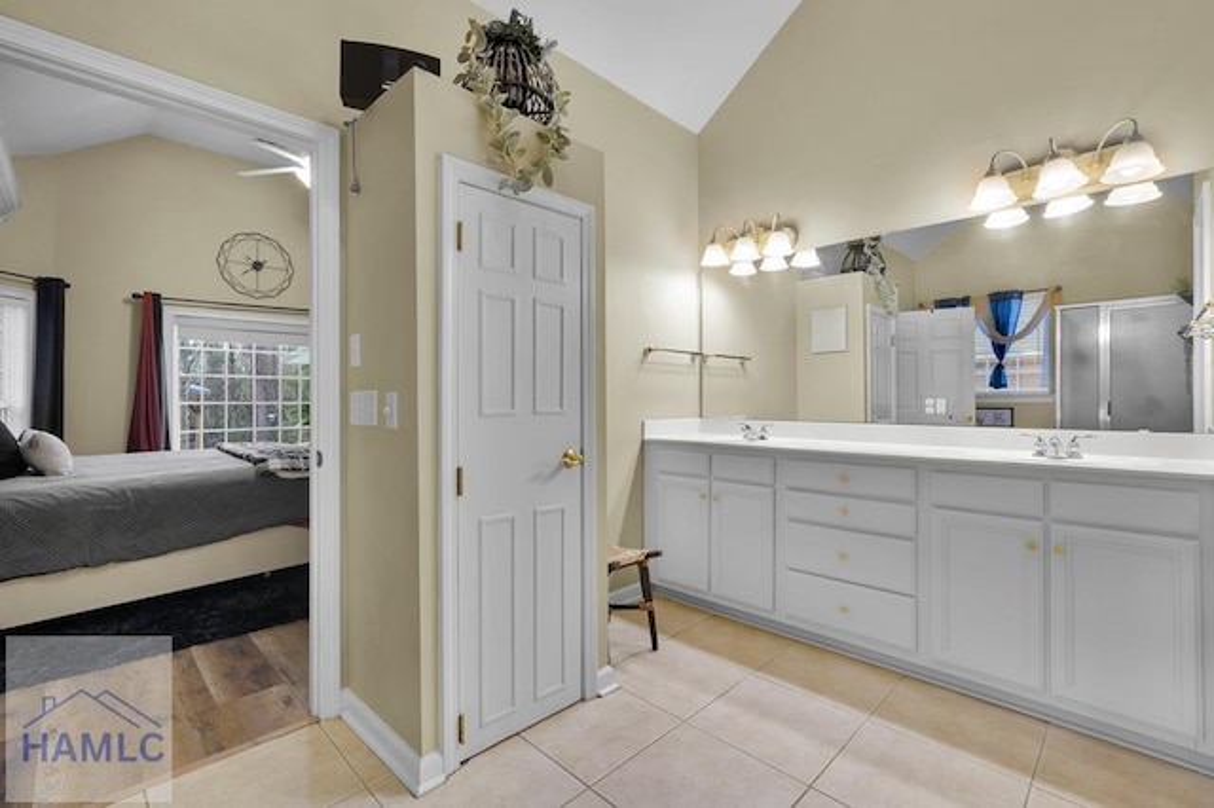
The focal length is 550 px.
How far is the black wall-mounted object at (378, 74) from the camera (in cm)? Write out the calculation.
Opposite edges: (339, 60), (441, 73)
True size: about 35.4 cm
Apparent size = sqrt((441 - 339)^2 + (73 - 60)^2) = 103 px
Depth = focal length * true size / apparent size = 550 * 35.4 / 103 = 189.0 cm
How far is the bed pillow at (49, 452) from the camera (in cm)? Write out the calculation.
Opposite edges: (21, 452), (71, 452)
True size: about 27.4 cm
Apparent size = 71 - 21 = 50 px
Depth = focal length * true size / apparent size = 550 * 27.4 / 50 = 301.4 cm
